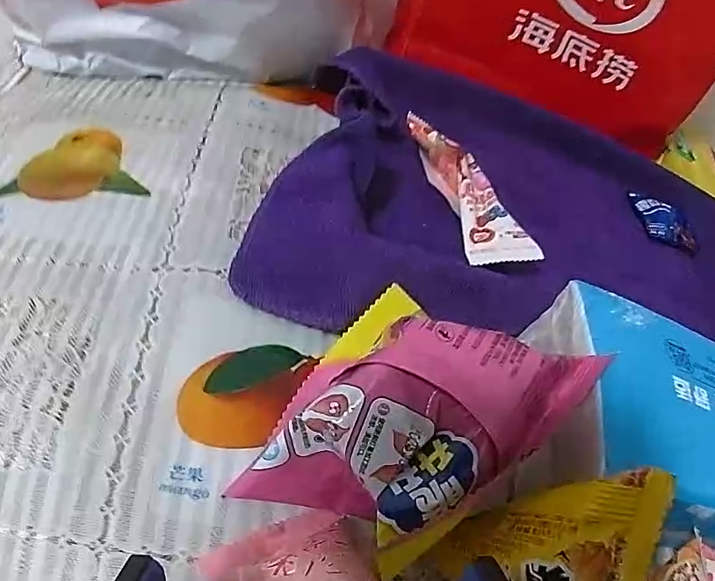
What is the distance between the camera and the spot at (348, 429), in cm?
14.3

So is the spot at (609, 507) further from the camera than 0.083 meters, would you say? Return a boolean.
true

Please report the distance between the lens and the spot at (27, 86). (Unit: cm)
30.3

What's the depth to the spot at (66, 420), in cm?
16.5

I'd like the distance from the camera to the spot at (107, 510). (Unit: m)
0.149

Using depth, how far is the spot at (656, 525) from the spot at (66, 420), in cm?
18.8

